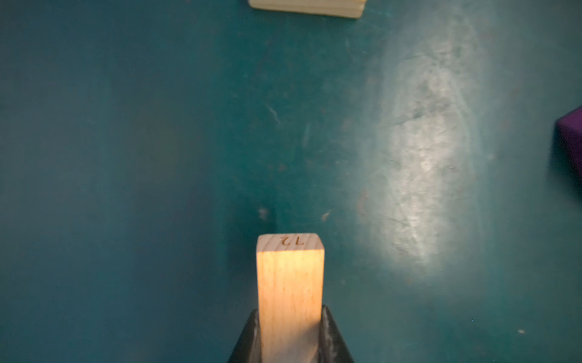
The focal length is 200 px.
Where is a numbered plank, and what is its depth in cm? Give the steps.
Pixel: (289, 255)
Opposite edges: (258, 298), (322, 298)
Apparent size = 322 - 258 = 64 px
True size: about 2.5 cm
Distance from the camera = focal length * true size / apparent size = 200 * 2.5 / 64 = 7.8 cm
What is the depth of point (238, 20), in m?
0.117
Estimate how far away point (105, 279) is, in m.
0.156
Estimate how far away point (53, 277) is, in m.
0.162
